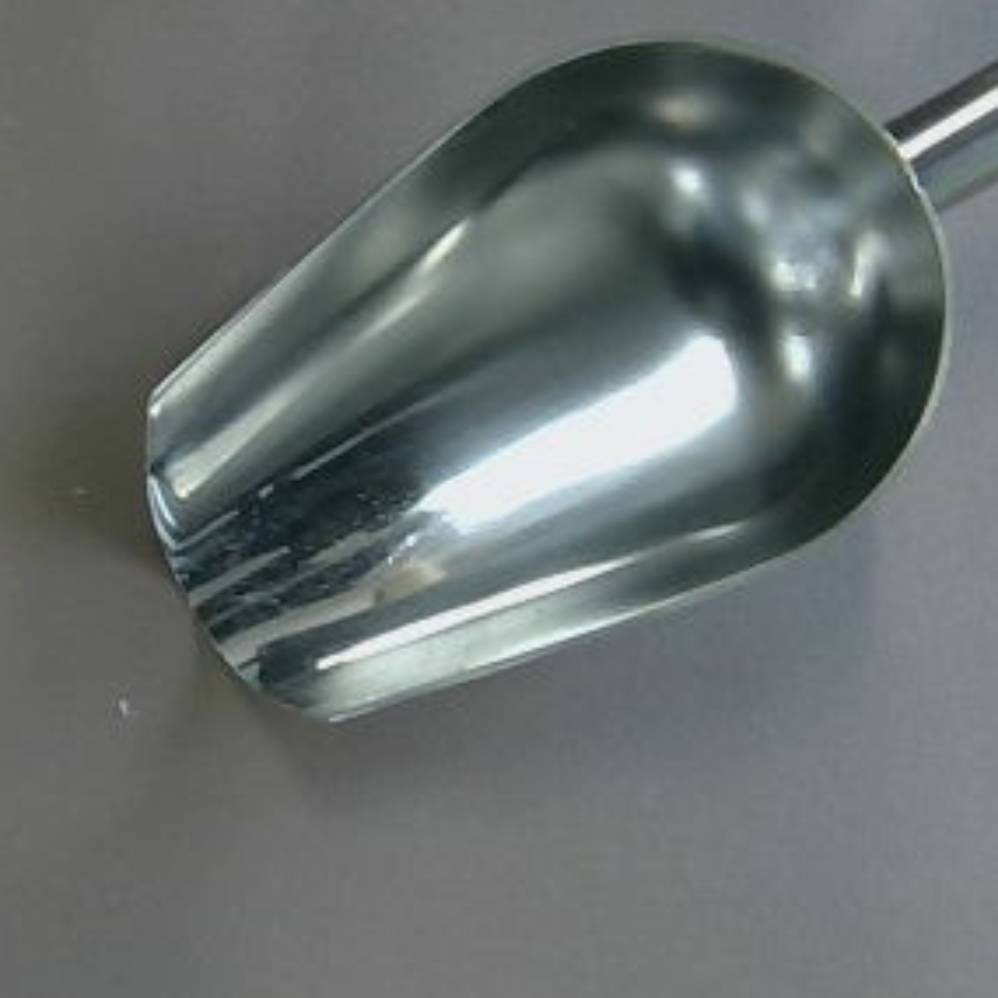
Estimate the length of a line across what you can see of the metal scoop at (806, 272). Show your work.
Physical span: about 8.0 cm
Endpoints: (707, 48), (892, 464)
Span in pixels = sqrt((892 - 707)^2 + (464 - 48)^2) = 455 px
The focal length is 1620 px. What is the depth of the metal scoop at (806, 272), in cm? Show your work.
Distance from the camera = focal length * physical span / span in pixels = 1620 * 8.0 / 455 = 28.5 cm
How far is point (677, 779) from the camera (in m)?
0.308
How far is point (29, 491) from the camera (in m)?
0.319
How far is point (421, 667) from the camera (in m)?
0.296
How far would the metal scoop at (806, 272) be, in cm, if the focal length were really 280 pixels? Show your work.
Distance from the camera = focal length * physical span / span in pixels = 280 * 8.0 / 455 = 4.9 cm
